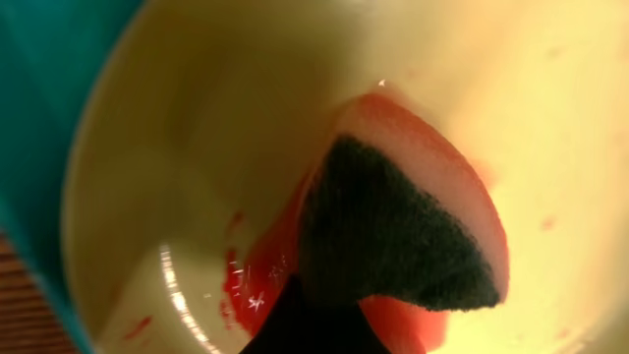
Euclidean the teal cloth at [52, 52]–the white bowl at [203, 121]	0.036 metres.
